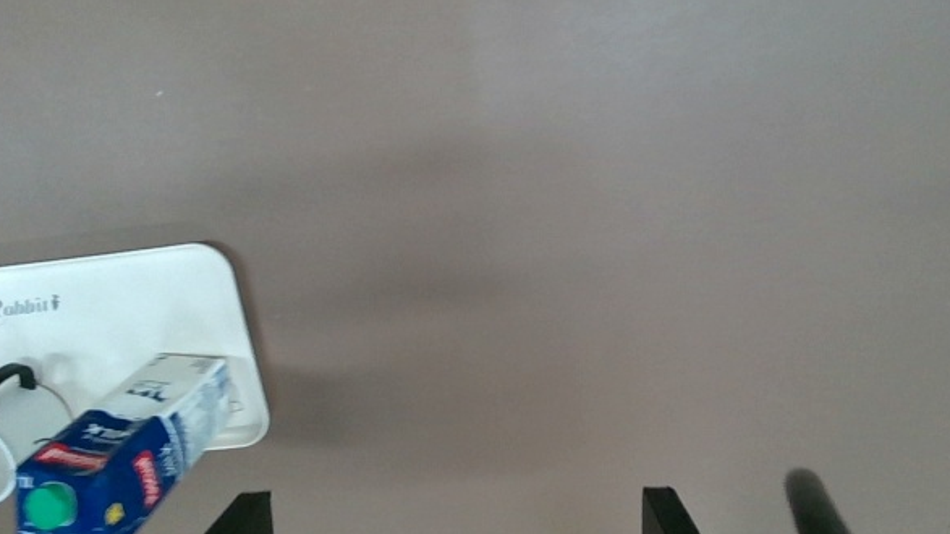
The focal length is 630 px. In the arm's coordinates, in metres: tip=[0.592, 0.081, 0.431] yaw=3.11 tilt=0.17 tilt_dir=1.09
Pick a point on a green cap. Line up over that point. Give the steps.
Green cap: at (50, 507)
Where the gripper would land: (517, 210)
Gap right in the picture ≈ -0.326 m
Gap up in the picture ≈ -0.176 m
Picture right, in the arm's axes = (cos(yaw), sin(yaw)) = (cos(3.11), sin(3.11)) = (-1.000, 0.032)
Picture up, in the arm's axes = (-sin(yaw), cos(yaw)) = (-0.032, -1.000)
Move = gap right × picture right + gap up × picture up = -0.326 × (-1.000, 0.032) + (-0.176) × (-0.032, -1.000) = (0.332, 0.166) m
Target = tip + move = (0.592, 0.081) + (0.332, 0.166) = (0.924, 0.247) m
Length of the move = √(0.332² + 0.166²) = 0.371 m
Lined up before moving (within 0.02 m)? 0.371 ≥ 0.02, so no
